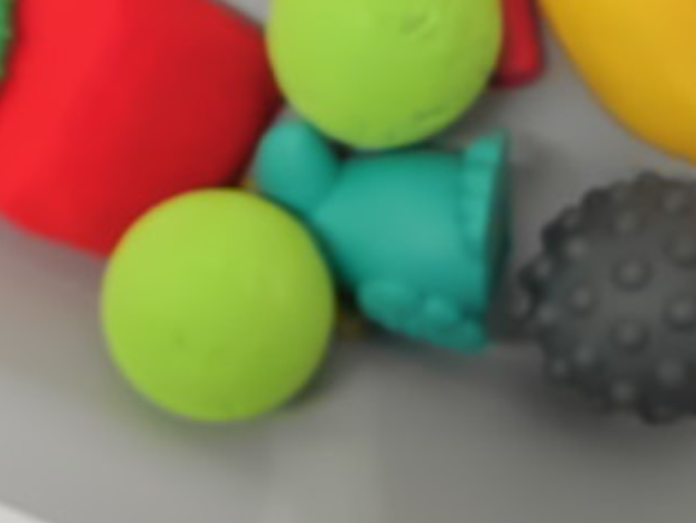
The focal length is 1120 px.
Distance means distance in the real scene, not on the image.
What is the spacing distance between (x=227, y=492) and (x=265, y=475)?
0.011 m

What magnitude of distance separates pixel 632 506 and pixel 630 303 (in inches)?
2.28

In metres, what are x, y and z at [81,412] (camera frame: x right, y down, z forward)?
(-0.066, 0.037, 0.292)

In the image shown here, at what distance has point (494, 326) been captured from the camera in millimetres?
341

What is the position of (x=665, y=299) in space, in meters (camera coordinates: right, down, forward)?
(0.074, 0.009, 0.292)

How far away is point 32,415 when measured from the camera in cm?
28.8

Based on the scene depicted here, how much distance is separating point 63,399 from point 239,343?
0.053 metres

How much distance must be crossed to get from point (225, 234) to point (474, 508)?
9.5 cm

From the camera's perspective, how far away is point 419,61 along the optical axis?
0.913 ft

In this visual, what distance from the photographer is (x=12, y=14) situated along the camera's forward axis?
28.2 centimetres

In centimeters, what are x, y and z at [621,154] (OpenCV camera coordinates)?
(7.4, -2.9, 34.2)

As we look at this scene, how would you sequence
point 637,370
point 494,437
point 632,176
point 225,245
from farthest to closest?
point 632,176, point 494,437, point 637,370, point 225,245

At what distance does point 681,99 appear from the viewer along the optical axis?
31.0cm

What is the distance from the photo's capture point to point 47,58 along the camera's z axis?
0.280 metres

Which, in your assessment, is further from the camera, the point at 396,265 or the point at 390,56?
the point at 396,265

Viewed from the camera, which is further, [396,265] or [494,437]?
[494,437]

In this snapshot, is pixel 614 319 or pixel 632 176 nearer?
pixel 614 319

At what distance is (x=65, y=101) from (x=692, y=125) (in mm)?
156

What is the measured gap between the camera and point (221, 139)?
0.305m

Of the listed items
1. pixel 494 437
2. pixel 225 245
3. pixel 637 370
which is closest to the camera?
pixel 225 245

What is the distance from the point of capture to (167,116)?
0.956 feet

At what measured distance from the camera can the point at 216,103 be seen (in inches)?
11.77

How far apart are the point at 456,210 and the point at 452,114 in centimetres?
2.3
